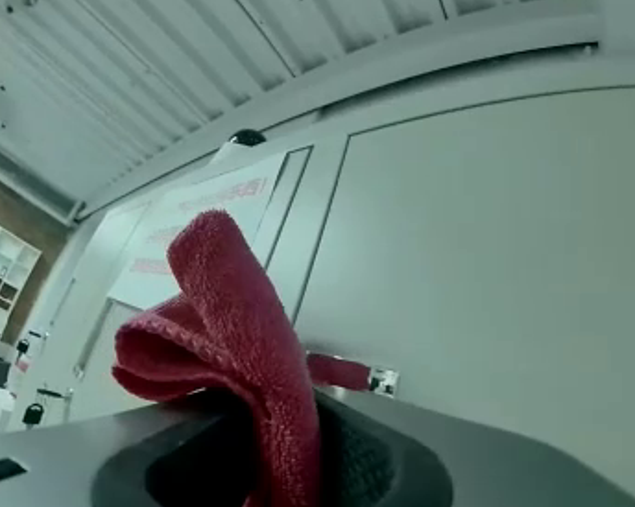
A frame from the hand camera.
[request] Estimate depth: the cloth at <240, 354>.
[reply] 7.4 centimetres.
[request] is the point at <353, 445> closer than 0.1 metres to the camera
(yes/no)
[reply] Yes.
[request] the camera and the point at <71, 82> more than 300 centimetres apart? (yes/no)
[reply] No.
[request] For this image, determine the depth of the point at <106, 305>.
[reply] 26.5 centimetres.
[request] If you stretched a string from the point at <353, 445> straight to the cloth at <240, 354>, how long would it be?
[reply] 4.0 centimetres.
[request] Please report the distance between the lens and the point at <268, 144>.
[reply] 24.9 centimetres.
